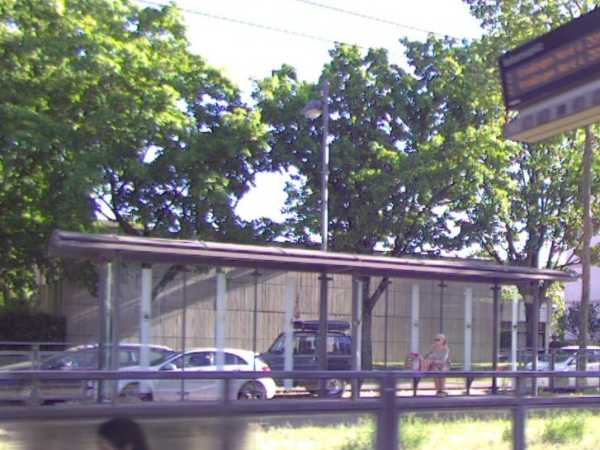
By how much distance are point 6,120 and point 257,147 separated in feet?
24.1

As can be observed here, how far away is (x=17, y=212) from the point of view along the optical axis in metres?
37.2

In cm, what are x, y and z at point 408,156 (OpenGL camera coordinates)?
(366, 220, -2747)

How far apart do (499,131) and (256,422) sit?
699 cm

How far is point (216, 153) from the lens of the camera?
103ft

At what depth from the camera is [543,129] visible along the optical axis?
6064 millimetres

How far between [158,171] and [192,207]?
259 cm

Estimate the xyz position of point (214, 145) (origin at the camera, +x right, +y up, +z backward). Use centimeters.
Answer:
(-257, 232, -2689)

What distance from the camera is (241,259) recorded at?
15425 millimetres

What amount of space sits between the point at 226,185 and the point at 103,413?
26.7 m

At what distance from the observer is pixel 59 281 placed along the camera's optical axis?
125 feet

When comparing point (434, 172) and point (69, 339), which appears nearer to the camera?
point (434, 172)

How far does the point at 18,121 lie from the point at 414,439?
66.5 ft

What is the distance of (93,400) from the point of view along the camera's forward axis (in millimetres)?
3086

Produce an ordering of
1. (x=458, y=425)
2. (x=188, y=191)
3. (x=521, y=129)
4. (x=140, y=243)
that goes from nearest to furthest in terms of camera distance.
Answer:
(x=521, y=129) → (x=458, y=425) → (x=140, y=243) → (x=188, y=191)

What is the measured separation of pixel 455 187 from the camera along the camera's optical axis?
29.6 m

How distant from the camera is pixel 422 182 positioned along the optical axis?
26484 mm

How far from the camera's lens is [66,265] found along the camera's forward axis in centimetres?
3662

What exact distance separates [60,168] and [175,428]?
2217 cm

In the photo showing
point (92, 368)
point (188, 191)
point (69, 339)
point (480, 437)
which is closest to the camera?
point (92, 368)

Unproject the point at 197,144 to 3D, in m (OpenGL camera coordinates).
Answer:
(-3.11, 2.38, -27.28)

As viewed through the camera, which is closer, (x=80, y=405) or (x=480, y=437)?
(x=80, y=405)

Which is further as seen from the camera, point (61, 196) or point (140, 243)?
point (61, 196)
